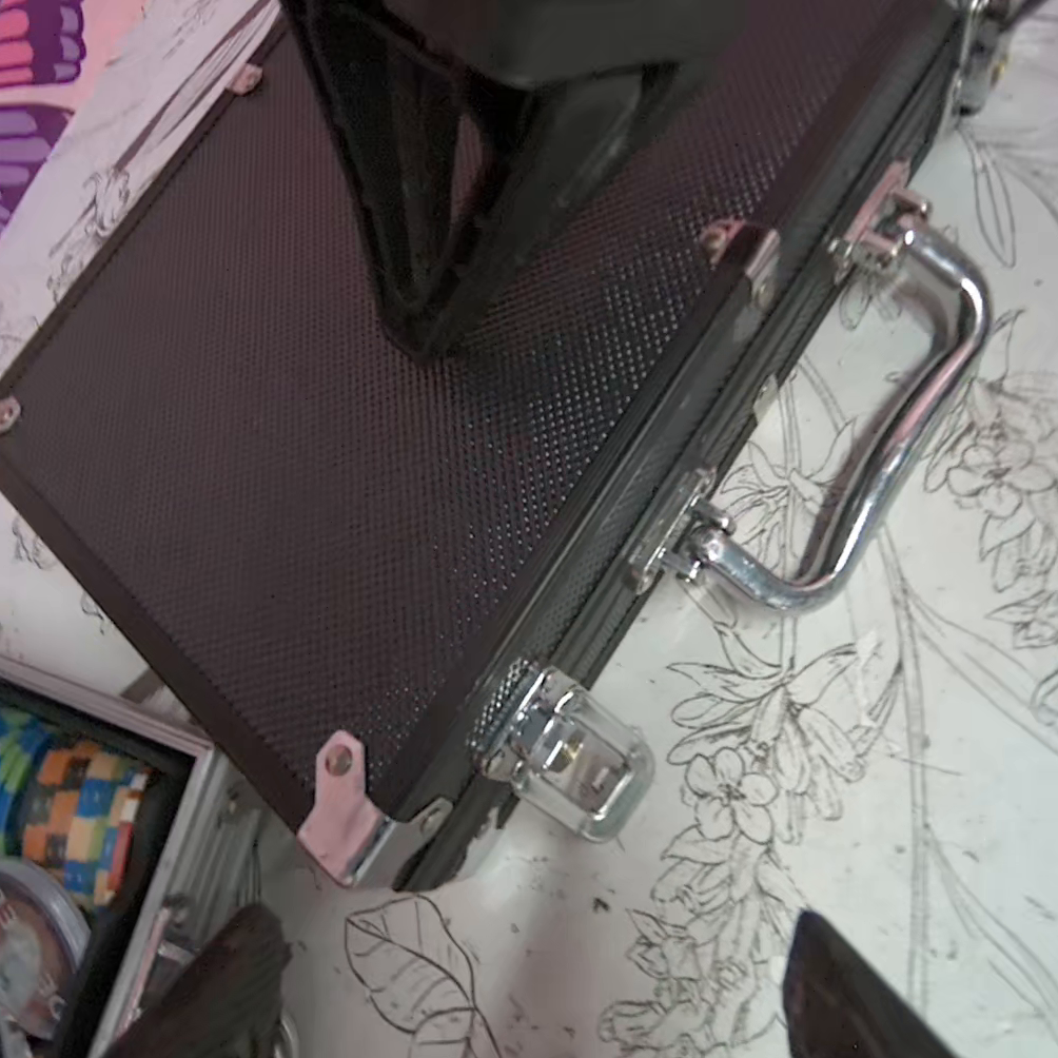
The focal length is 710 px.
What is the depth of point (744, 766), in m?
0.18
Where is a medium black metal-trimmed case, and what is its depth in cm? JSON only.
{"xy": [267, 498], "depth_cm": 17.8}
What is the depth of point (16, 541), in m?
0.30
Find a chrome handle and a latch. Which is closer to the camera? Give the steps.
Chrome handle: at (901, 422), depth ≈ 18.8 cm
Latch: at (562, 762), depth ≈ 16.1 cm
Compare the depths: 16.1 < 18.8
Closer: latch
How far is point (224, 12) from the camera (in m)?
0.39
